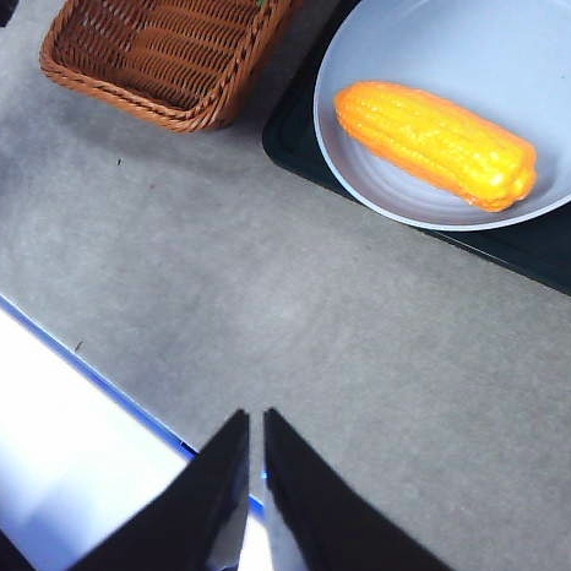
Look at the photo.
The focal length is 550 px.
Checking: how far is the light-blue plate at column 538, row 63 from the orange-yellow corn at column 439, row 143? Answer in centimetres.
9.6 cm

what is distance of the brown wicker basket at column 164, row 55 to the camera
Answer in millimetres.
466 mm

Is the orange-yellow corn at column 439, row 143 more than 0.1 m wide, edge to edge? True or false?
false

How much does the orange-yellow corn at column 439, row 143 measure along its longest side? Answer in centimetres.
13.5 cm

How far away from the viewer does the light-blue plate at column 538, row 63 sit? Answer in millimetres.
343 mm

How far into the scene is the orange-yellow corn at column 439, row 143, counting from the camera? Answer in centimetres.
31.5 cm

